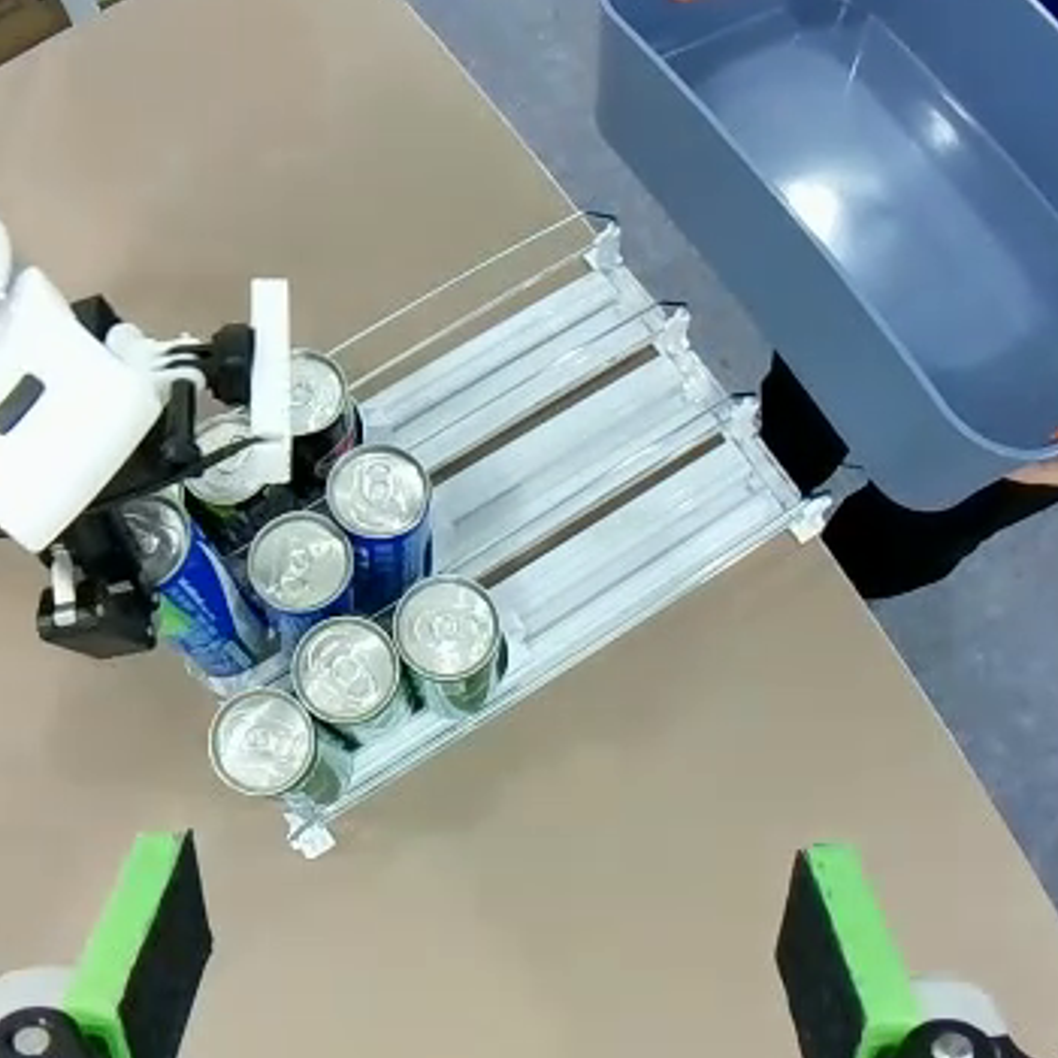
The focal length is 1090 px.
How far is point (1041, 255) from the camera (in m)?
0.495
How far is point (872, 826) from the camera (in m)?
0.624
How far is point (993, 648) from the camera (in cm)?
156.1
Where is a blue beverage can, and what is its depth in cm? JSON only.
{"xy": [376, 488], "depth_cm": 54.2}
